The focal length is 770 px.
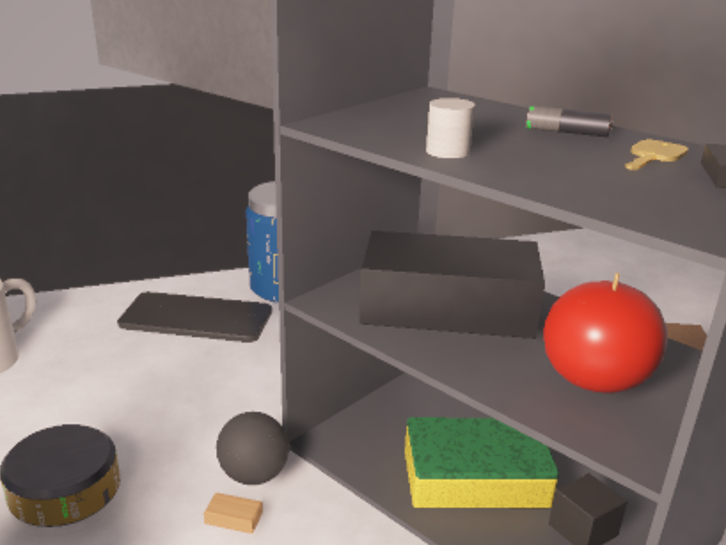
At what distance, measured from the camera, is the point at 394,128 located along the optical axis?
0.51 metres

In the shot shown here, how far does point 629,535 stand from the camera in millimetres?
552

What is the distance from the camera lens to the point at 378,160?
1.509 ft

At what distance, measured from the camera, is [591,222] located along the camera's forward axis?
0.38 m

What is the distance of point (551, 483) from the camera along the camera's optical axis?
0.56 m

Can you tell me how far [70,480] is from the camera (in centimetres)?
53.6

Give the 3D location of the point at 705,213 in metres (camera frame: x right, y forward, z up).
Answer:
(0.165, 0.386, 0.028)

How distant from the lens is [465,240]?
1.876 ft

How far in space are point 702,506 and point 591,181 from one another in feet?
0.67

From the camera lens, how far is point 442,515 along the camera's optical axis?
561 millimetres

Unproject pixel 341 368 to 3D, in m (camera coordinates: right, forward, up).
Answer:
(-0.018, 0.651, -0.082)

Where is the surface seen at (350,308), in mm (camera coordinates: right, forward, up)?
(-9, 565, -26)

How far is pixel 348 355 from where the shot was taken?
0.65 meters
